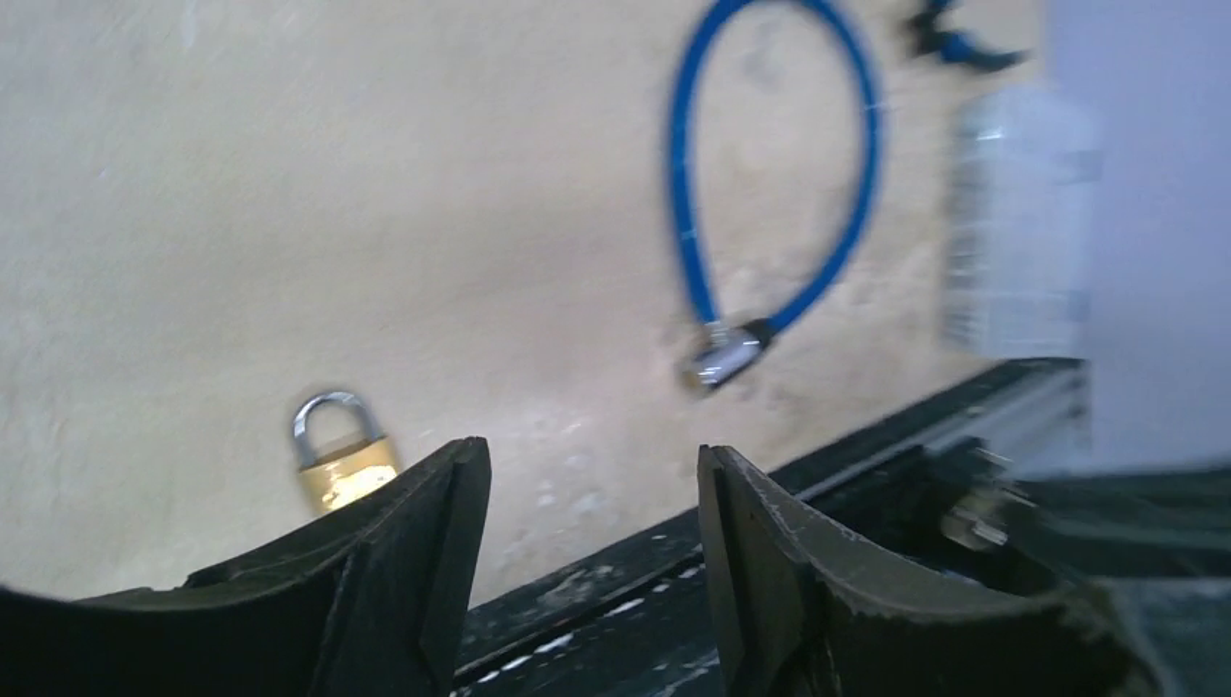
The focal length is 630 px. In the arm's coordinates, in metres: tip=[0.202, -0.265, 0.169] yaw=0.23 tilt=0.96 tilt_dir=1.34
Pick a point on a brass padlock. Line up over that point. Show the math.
Brass padlock: pixel (347, 472)
Spot straight below the gripper: (416, 402)
Error right in the image ≈ -0.030 m
Error up in the image ≈ -0.027 m
Image right, in the arm's axes = (cos(yaw), sin(yaw)) = (cos(0.23), sin(0.23)) = (0.974, 0.228)
Image up, in the arm's axes = (-sin(yaw), cos(yaw)) = (-0.228, 0.974)
Move = error right × image right + error up × image up = -0.030 × (0.974, 0.228) + (-0.027) × (-0.228, 0.974) = (-0.023, -0.033) m
Goal = tip + move = (0.202, -0.265) + (-0.023, -0.033) = (0.179, -0.298) m
Distance to move = √((-0.023)² + (-0.033)²) = 0.040 m
Lined up to begin with (within 0.02 m)? 0.040 ≥ 0.02, so no
